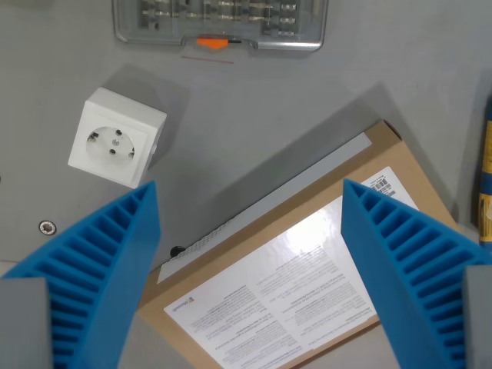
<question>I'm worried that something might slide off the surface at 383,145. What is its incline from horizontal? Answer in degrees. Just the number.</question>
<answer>88</answer>
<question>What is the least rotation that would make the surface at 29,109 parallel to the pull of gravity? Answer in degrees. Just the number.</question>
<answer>90</answer>
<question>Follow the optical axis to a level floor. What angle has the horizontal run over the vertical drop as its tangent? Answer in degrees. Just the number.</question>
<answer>25</answer>
